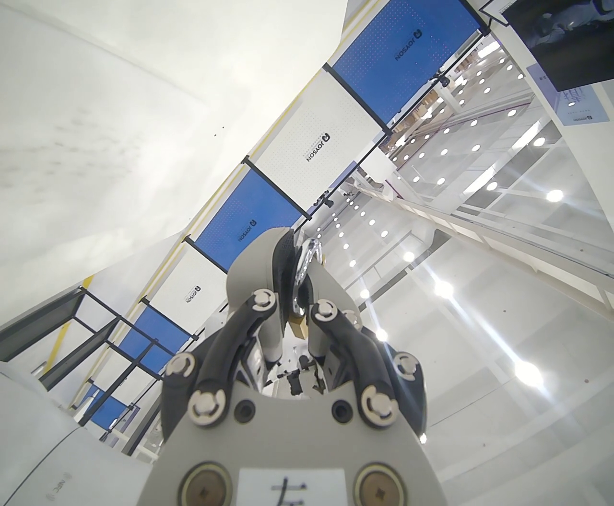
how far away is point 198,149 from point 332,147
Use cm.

290.2 centimetres

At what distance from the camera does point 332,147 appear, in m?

2.912 metres

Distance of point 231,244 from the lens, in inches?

151.8 inches

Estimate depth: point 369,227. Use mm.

11565 millimetres

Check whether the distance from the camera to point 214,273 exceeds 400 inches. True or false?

false

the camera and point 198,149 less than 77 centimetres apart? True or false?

true

